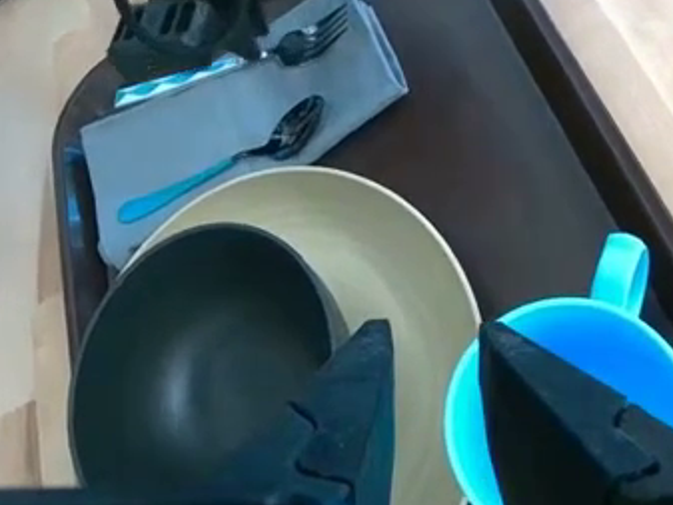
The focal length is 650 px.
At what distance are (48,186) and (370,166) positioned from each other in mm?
285

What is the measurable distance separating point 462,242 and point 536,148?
6.6cm

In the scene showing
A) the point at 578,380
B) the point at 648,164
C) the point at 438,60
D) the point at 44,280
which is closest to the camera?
the point at 578,380

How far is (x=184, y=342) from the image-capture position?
1.204 feet

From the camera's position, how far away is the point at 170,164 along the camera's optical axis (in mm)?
470

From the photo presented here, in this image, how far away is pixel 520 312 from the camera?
23.7cm

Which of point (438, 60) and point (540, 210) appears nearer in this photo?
point (540, 210)

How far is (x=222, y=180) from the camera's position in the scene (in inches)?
17.45

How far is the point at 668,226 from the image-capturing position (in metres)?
0.298

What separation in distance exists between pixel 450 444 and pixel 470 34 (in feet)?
0.864

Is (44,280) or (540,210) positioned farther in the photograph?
(44,280)

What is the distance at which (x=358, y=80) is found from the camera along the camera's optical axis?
0.415m

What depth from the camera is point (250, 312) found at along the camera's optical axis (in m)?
0.359

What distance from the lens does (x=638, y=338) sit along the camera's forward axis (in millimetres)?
218

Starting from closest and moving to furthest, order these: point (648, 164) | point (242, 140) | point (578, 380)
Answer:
point (578, 380)
point (648, 164)
point (242, 140)

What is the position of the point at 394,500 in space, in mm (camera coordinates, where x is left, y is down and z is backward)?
(-29, 120, -318)

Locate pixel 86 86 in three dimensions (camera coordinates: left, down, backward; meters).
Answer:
(0.197, -0.132, -0.527)

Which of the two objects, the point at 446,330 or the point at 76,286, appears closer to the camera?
the point at 446,330

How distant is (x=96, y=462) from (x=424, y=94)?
10.70 inches

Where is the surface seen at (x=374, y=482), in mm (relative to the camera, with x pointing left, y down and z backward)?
(-5, 27, -76)

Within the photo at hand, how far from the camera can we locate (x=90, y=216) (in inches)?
19.31

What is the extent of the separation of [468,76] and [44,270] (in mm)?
343

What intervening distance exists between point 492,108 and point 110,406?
26.5 cm
